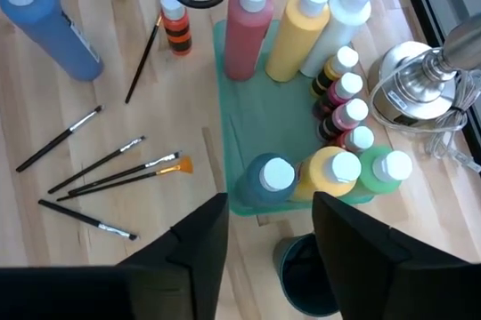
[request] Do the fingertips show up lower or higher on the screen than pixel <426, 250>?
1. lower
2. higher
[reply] 2
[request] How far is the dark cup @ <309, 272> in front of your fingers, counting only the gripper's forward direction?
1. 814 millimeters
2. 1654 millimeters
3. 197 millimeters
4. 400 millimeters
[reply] 3
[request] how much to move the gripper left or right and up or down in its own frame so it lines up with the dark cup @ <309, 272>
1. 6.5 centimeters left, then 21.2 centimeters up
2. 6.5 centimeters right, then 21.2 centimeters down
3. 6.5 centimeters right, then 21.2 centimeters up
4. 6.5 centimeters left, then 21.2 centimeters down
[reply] 2
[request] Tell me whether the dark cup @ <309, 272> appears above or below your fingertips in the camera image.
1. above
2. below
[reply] 2
